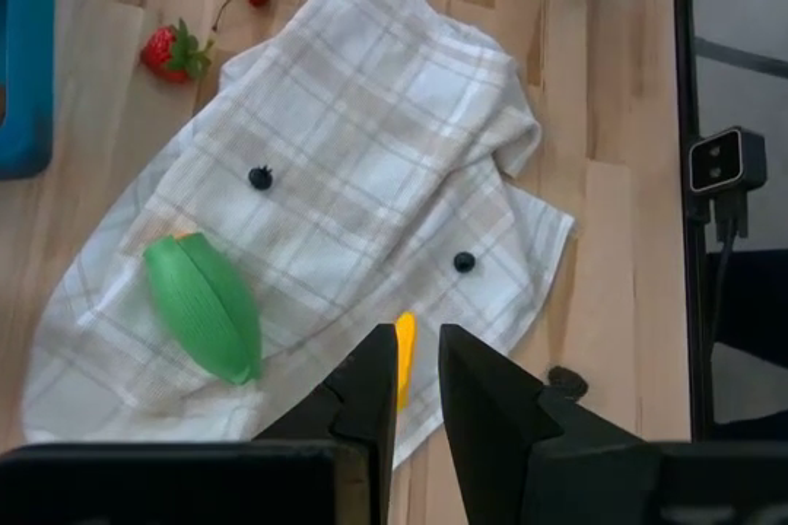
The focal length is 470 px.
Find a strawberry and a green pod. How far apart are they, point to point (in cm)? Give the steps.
Strawberry: at (172, 57), depth: about 30.6 cm
Green pod: at (202, 296), depth: about 24.5 cm
Difference in the image plane: about 15.8 cm
Depth difference = 30.6 - 24.5 = 6.1 cm
Straight-line distance = sqrt(difference in the image plane^2 + depth difference^2) = sqrt(15.8^2 + 6.1^2) = 16.9 cm
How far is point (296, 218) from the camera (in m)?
0.305
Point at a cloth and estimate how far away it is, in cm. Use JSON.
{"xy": [374, 104], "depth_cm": 33.7}
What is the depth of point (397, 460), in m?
0.304
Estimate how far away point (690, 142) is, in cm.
41.4
